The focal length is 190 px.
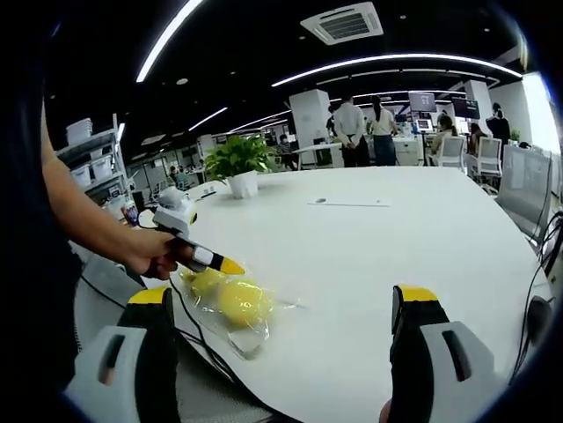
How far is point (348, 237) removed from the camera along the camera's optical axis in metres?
0.42

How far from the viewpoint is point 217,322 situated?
25.5cm

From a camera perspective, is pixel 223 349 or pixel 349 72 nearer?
pixel 223 349

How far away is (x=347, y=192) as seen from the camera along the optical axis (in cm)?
70.2

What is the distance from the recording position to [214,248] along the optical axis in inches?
19.92

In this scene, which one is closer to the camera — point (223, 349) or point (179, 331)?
point (223, 349)

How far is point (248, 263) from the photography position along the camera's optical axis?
1.344ft

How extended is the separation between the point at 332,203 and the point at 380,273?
1.233ft

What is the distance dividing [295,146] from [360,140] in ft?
12.79

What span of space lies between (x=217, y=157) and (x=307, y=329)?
2.735 ft

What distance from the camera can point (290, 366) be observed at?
17.0 cm

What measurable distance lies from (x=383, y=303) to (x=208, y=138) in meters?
6.90

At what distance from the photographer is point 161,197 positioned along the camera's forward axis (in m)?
0.26

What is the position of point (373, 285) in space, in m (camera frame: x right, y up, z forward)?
(0.151, -0.130, 0.264)

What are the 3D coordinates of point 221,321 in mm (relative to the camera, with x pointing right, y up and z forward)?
(-105, -191, 259)

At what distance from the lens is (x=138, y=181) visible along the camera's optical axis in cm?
490.5

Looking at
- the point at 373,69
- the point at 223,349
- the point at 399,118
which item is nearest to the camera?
the point at 223,349

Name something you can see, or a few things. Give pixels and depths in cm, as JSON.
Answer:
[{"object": "white table", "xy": [413, 238], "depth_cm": 33.9}, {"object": "bagged yellow silicone blocks", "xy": [230, 299], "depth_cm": 25.3}]
